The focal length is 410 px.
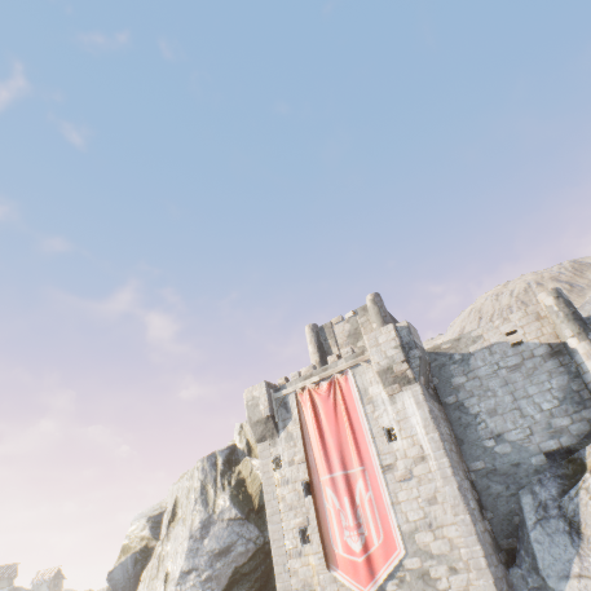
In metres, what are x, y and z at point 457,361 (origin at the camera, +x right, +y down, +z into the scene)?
(7.80, 3.32, 20.58)

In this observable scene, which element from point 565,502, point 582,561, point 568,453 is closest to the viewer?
point 582,561

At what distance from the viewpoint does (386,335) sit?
19.3 meters

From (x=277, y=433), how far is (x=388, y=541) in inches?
277

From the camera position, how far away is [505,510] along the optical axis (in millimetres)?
17258

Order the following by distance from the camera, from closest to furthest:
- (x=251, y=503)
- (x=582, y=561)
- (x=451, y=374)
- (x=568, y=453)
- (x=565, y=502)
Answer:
1. (x=582, y=561)
2. (x=565, y=502)
3. (x=568, y=453)
4. (x=451, y=374)
5. (x=251, y=503)

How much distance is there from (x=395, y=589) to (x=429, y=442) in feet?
18.2

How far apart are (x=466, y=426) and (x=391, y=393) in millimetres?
3938

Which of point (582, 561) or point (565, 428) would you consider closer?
point (582, 561)

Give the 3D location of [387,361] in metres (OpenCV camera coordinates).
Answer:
(4.05, 3.05, 18.76)

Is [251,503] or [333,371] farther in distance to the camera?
[251,503]

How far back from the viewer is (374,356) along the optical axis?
19.2m

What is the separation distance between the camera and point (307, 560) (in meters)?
17.7

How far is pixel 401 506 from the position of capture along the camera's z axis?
16593mm

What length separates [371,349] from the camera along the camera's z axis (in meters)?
19.4

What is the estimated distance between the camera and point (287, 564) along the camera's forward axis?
18.1 meters

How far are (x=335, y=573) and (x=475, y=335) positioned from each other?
12.4m

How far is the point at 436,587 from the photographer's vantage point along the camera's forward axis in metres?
14.9

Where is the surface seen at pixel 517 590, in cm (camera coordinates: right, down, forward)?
(823, 1107, 1565)

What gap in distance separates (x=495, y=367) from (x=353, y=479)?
828cm

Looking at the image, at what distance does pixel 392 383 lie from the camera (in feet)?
60.9

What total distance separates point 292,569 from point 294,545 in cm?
94

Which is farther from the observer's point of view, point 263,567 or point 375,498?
point 263,567
